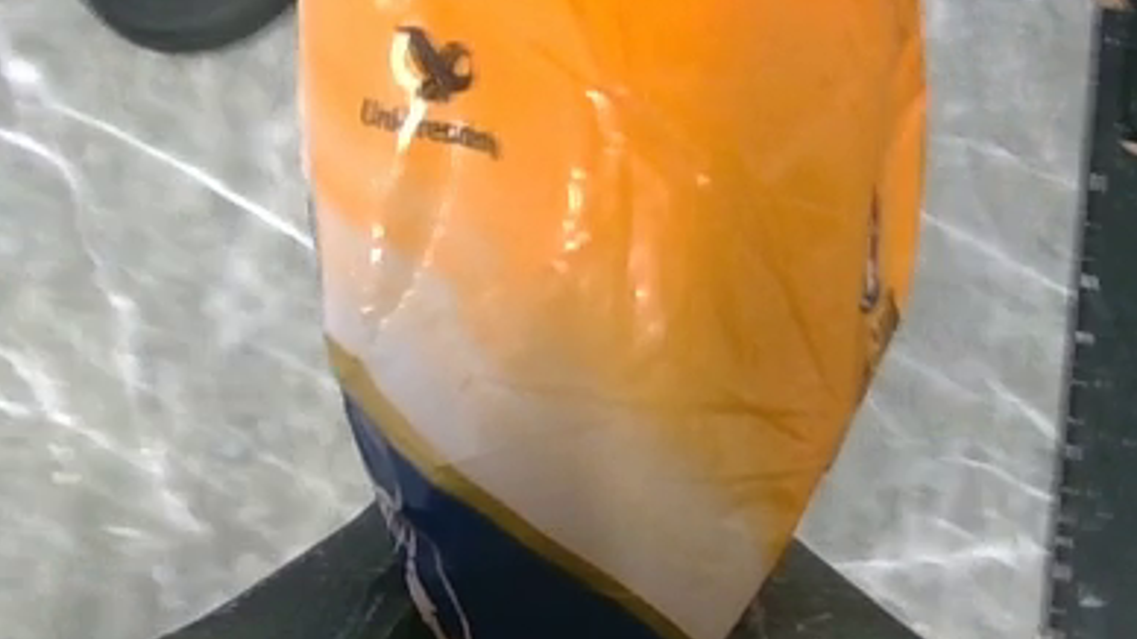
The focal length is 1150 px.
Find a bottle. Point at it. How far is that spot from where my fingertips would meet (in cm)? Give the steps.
Where the fingertips would meet: pixel (595, 463), depth ~ 14.9 cm
Bottle: pixel (602, 174), depth ~ 7.5 cm
Forward = object depth - fingertip depth = 7.5 - 14.9 = -7.4 cm
Right of the fingertips ~ 0.3 cm
Down from the fingertips ~ -2.8 cm
Total distance = sqrt(forward**2 + right**2 + down**2) = sqrt((-7.4)**2 + 0.3**2 + (-2.8)**2) = 7.9 cm
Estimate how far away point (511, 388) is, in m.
0.079
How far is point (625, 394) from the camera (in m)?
0.077
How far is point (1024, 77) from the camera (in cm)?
43.4
